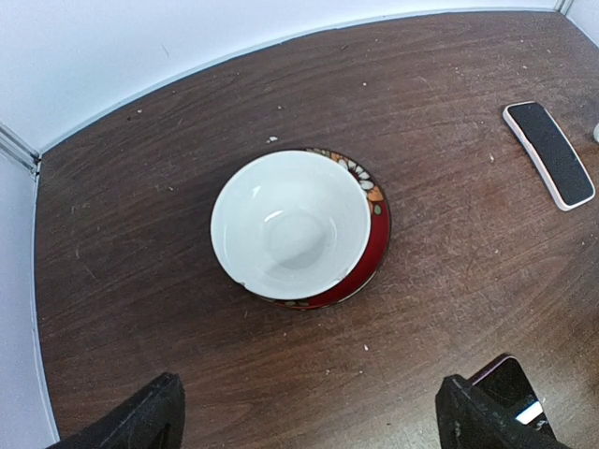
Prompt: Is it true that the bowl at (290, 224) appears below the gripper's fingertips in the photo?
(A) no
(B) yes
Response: (A)

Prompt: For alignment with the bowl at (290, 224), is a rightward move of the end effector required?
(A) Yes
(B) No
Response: (B)

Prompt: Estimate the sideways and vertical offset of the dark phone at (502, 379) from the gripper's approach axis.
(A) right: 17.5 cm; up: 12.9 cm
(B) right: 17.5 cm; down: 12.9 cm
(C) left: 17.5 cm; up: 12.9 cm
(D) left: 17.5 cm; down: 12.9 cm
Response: (B)

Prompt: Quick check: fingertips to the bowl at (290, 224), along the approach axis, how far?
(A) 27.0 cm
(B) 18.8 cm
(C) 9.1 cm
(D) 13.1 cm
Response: (B)

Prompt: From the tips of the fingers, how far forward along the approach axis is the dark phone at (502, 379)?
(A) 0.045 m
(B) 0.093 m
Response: (B)

